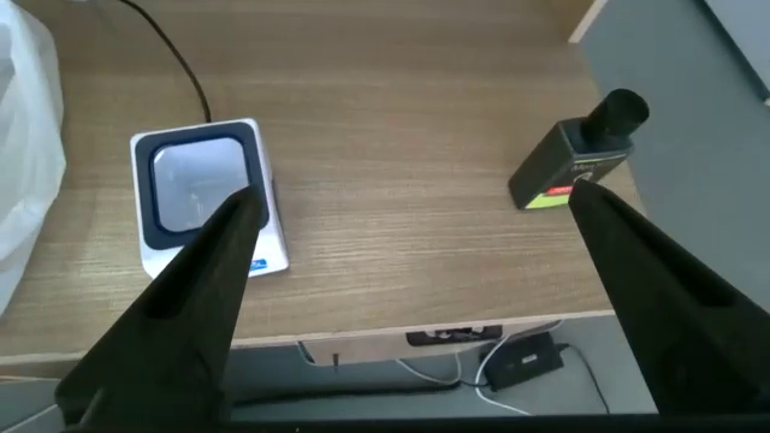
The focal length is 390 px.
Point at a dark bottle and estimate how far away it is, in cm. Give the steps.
Position in the image: (578, 162)
Endpoints: (512, 196), (647, 104)
Size in the image = sqrt((647 - 512)^2 + (196 - 104)^2) = 163 px
Real size ≈ 13.4 cm
Distance from the camera = focal length * real size / size in the image = 390 * 13.4 / 163 = 32.1 cm
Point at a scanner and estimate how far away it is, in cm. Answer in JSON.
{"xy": [197, 191], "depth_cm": 29.3}
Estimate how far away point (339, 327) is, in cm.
32.1
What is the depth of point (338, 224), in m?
0.360
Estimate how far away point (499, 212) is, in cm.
38.5
